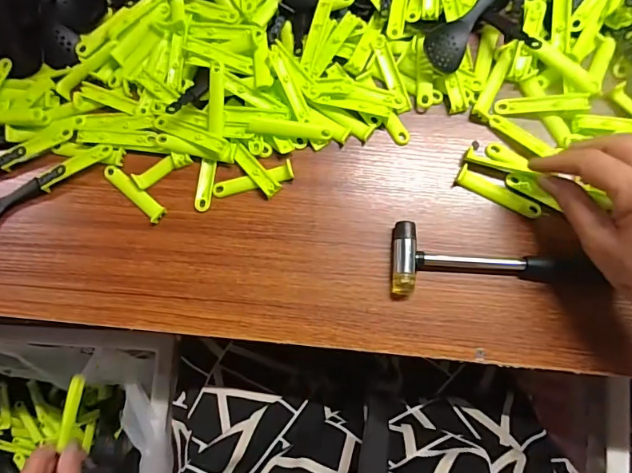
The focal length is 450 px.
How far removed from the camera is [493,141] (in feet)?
1.362

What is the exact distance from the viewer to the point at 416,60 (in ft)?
1.393

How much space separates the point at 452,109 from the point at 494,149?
0.052 metres

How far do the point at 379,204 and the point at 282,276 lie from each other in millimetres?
109

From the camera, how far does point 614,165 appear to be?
12.42 inches

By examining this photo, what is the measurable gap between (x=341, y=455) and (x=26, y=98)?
0.459 metres

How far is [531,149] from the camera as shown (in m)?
0.408

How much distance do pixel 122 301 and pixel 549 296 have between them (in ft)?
1.208

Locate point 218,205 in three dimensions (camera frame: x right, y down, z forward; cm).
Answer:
(-9.1, -2.9, 41.2)

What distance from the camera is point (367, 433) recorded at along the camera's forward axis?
417 millimetres

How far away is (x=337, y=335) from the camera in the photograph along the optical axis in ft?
1.274

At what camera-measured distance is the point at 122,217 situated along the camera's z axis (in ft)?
1.355

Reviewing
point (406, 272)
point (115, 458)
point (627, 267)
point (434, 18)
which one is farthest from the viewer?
point (115, 458)

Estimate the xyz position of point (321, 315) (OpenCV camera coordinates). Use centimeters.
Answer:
(0.4, 6.8, 39.2)

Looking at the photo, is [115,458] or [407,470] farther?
[115,458]

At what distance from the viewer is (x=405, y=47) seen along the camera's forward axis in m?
0.426

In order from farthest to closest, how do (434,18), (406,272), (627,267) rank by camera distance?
1. (434,18)
2. (406,272)
3. (627,267)

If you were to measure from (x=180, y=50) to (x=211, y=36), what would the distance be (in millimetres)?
33

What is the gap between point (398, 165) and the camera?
412 mm

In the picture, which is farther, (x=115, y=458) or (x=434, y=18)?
(x=115, y=458)

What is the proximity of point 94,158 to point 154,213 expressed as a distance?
0.270 ft

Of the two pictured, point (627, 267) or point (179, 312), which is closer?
point (627, 267)

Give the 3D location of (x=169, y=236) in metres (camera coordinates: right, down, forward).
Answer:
(-0.136, 0.000, 0.410)
